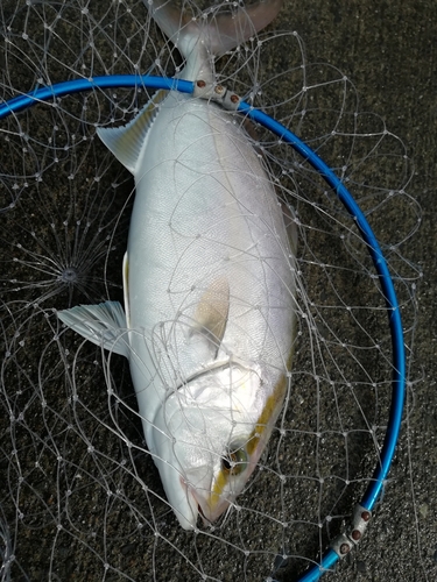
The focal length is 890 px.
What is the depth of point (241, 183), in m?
0.825
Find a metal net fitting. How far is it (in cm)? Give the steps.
Location: (352, 532)
Opposite edges: (338, 555), (366, 509)
Apparent span = sqrt((366 - 338)^2 + (555 - 509)^2) = 54 px
Real span: about 5.1 cm
Depth = focal length * real span / apparent span = 890 * 5.1 / 54 = 84.1 cm
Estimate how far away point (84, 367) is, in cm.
88.0
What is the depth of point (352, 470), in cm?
89.9
